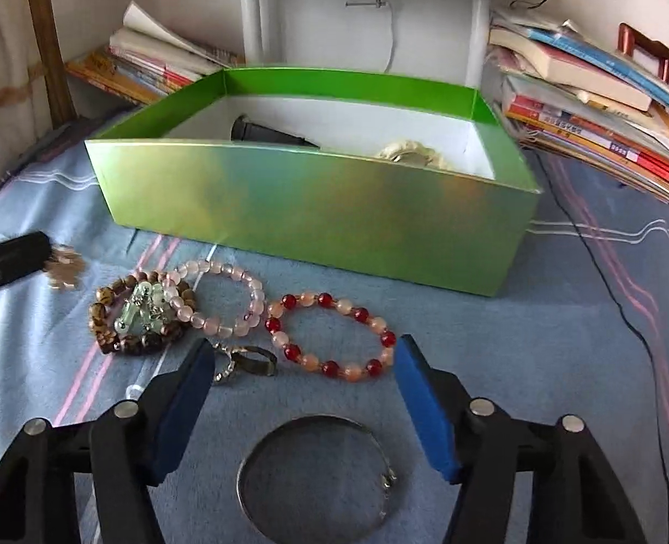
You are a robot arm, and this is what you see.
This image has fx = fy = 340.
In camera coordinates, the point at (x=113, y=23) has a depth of 40.4 centimeters.
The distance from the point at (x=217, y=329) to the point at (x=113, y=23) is 66.5 centimeters.
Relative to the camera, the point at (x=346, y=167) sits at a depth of 14.7 centimeters.
